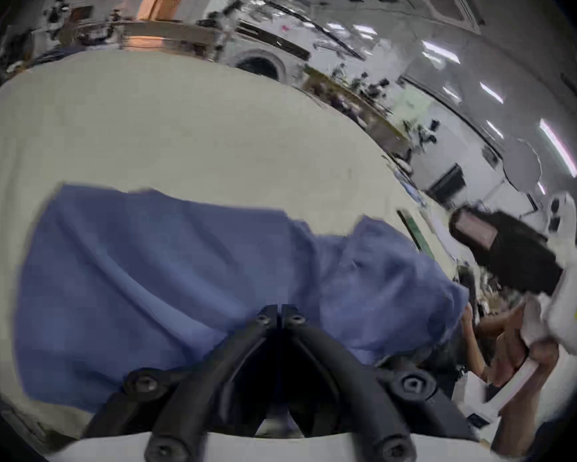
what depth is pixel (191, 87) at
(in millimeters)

302 millimeters

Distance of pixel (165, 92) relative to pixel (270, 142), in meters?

0.238 meters

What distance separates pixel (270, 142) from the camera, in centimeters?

29.8 centimeters

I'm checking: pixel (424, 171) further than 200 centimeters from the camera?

Yes

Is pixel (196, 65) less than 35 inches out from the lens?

Yes

